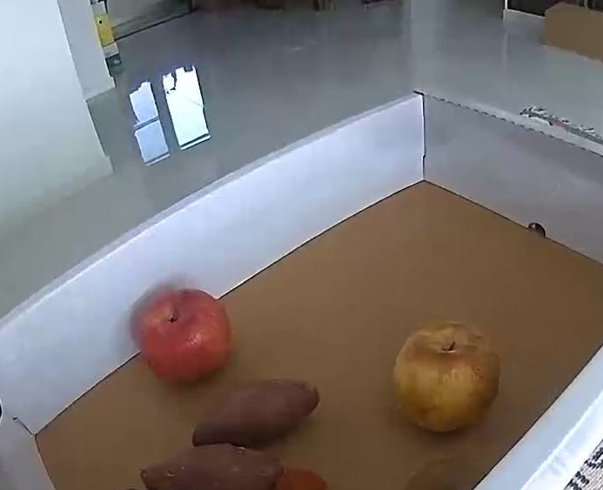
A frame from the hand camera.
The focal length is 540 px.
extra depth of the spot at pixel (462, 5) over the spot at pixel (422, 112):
3.04 metres
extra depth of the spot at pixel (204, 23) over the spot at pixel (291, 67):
1.47 metres
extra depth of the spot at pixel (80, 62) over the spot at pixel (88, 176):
0.98 metres
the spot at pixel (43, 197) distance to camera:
1.88 metres
